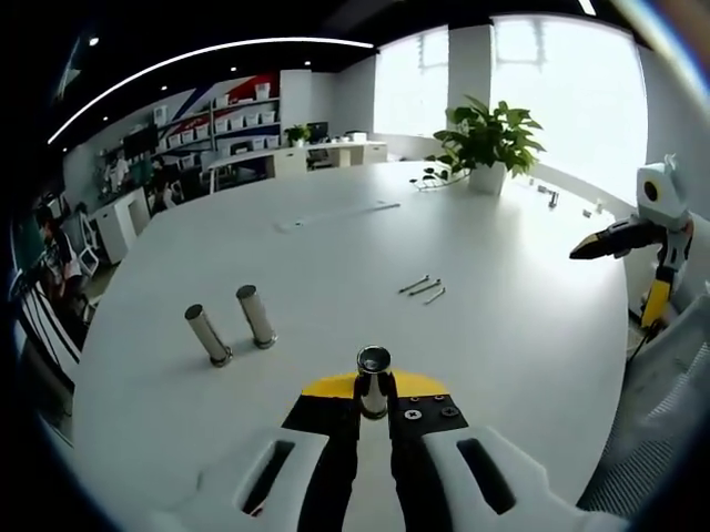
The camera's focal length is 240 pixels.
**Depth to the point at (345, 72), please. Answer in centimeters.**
About 385.7 cm from the camera.

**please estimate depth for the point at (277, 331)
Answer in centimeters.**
Somewhere near 22.8 cm.

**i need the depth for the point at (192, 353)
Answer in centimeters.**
18.9 cm.

